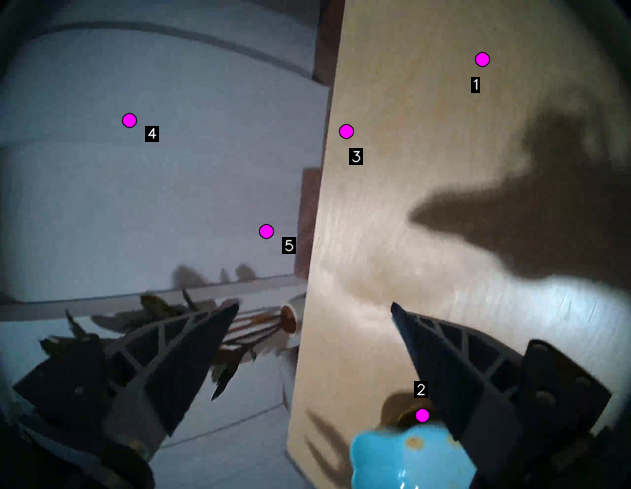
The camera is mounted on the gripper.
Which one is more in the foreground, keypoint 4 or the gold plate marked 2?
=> The gold plate marked 2
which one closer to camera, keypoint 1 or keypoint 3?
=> Keypoint 1
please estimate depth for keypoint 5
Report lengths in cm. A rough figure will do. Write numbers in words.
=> One hundred sixty-three centimetres
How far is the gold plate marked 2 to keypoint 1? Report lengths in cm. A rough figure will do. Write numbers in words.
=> Thirty-six centimetres
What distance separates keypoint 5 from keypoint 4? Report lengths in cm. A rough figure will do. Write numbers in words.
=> Ninety-eight centimetres
